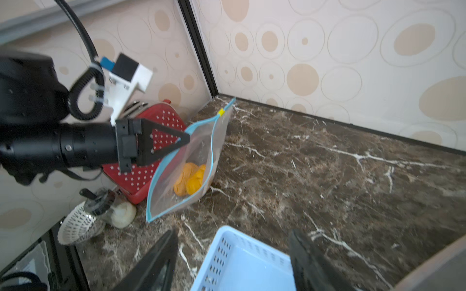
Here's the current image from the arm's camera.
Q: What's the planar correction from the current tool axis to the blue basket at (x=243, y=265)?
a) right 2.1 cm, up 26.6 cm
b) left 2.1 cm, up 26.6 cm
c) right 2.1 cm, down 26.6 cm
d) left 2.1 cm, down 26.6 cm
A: c)
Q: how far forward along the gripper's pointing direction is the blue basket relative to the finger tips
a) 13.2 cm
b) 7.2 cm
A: a)
